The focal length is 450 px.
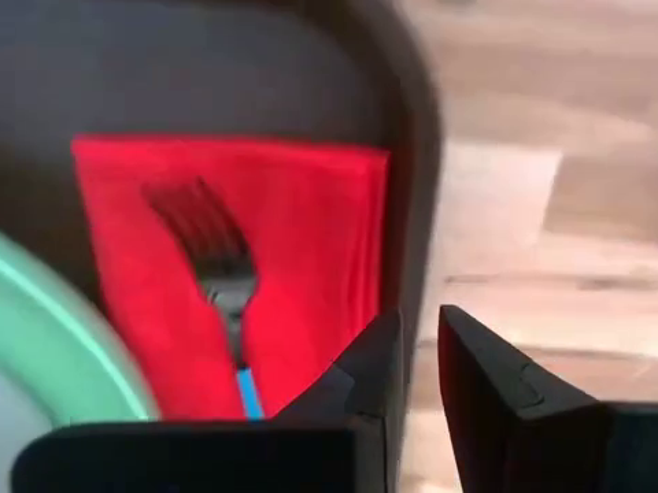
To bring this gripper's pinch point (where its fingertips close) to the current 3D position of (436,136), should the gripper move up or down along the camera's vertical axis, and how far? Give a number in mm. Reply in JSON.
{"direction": "up", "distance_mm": 56}

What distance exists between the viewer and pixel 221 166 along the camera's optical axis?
0.560 ft

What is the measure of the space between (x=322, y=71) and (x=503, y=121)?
2.71 inches

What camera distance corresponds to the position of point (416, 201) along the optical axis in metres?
0.155

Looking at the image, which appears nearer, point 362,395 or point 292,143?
point 362,395

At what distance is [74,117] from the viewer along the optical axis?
0.180 metres

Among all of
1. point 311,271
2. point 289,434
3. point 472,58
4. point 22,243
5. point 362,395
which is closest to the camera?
point 289,434

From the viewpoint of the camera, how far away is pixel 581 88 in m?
0.151

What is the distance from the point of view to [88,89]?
175mm

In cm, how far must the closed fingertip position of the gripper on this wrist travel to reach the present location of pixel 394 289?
6.5

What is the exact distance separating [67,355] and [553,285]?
0.214 meters

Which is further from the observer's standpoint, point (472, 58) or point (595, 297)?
point (595, 297)

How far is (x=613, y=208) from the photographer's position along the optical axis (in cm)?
16.6

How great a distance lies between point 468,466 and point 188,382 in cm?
16.5

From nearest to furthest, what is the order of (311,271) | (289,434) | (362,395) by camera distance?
1. (289,434)
2. (362,395)
3. (311,271)

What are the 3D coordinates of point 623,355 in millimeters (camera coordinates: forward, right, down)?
(190, 135, 50)

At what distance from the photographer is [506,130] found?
0.526 feet

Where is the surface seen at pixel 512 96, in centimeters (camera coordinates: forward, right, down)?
(15.5, 6.7, -5.5)

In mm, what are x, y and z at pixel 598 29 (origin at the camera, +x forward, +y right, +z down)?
(143, 92, -75)

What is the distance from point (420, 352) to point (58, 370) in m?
0.165

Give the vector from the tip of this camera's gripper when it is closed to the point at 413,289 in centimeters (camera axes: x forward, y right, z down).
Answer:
(6.1, 1.1, -0.2)

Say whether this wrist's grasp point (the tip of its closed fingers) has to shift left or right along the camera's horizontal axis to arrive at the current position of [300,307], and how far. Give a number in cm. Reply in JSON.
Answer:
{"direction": "left", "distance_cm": 3.2}

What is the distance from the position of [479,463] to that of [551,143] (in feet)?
0.429

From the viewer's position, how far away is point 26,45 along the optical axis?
0.172m

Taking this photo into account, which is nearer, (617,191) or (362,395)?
(362,395)

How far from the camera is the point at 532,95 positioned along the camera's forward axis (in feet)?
0.506

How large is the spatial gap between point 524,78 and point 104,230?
17.2 centimetres
